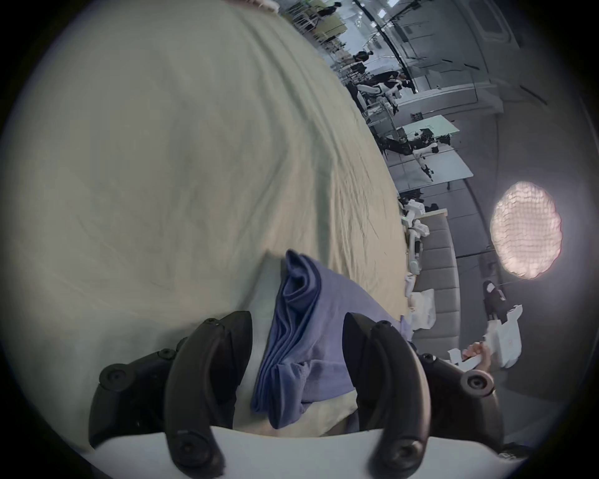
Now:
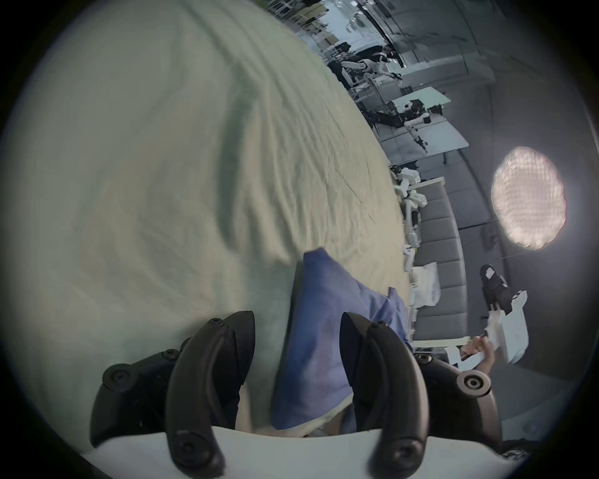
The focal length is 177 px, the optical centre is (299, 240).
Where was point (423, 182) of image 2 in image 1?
[427, 213]
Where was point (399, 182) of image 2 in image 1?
[405, 213]
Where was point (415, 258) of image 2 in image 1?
[415, 285]
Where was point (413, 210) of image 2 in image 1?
[416, 239]
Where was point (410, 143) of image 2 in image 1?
[417, 171]
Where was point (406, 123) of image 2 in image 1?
[415, 151]
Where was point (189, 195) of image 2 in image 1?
[308, 254]
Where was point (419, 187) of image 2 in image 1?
[423, 217]
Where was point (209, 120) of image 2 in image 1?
[309, 190]
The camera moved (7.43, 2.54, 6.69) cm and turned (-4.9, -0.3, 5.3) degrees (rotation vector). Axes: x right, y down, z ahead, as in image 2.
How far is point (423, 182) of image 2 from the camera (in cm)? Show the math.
Same point in image 1: (427, 213)
Lens distortion: too large to triangulate
Depth by eye ≈ 116.2 cm
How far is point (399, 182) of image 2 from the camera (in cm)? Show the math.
Same point in image 1: (405, 213)
Lens distortion: too large to triangulate
Depth by eye ≈ 100.0 cm
